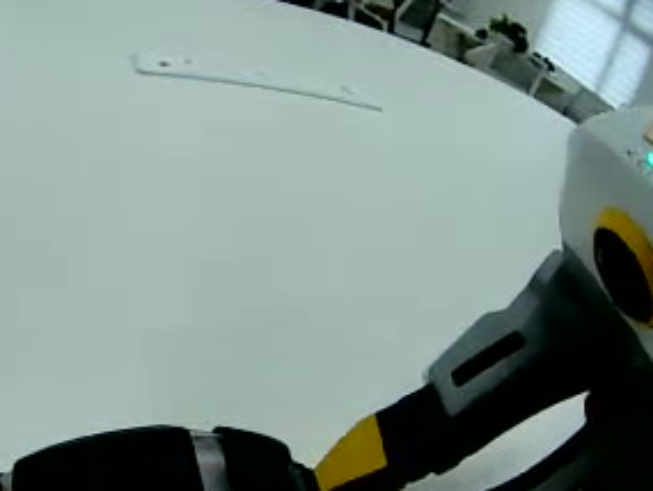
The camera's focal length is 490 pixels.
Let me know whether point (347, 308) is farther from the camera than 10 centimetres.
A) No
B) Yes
B) Yes
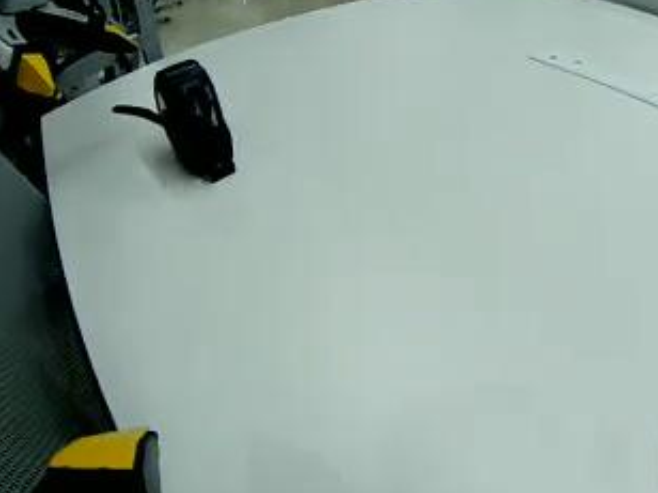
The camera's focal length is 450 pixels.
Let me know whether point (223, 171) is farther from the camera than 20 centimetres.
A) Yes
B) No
A) Yes
